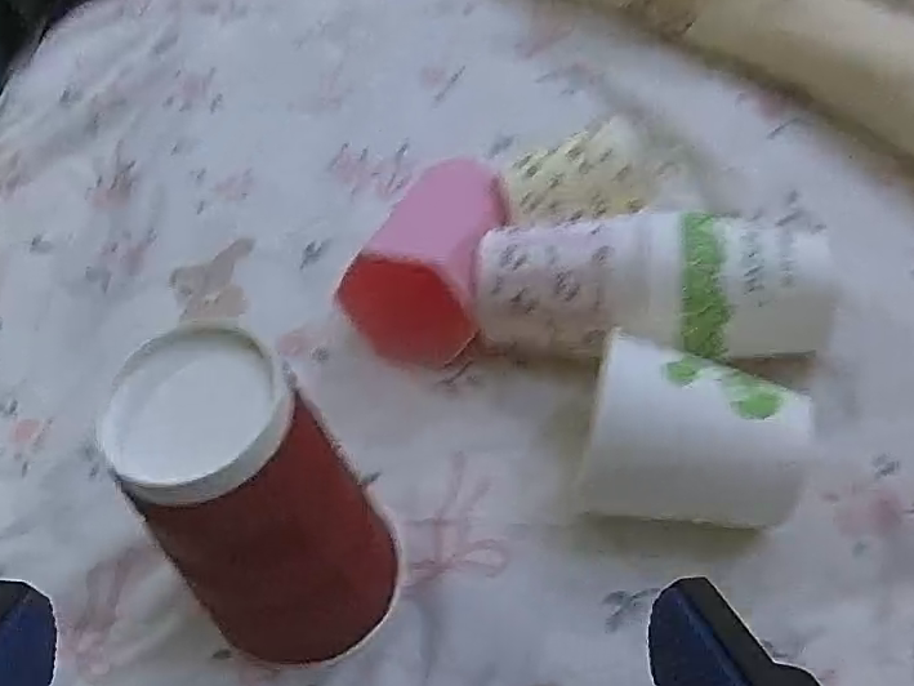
(1) If depth is the z coordinate along the optical axis, pointing away from the lens, is the depth of the pink cup located at (408, 289) higher than that of the red ripple-walled paper cup located at (206, 435)?
Solution: yes
(2) If I push the red ripple-walled paper cup located at (206, 435) from its left side, will it move away from the centre or toward the centre of the photo?
Solution: toward the centre
(3) In a mirror-image copy of this picture, where would the red ripple-walled paper cup located at (206, 435) be relative to the pink cup located at (408, 289): left or right?
Solution: right
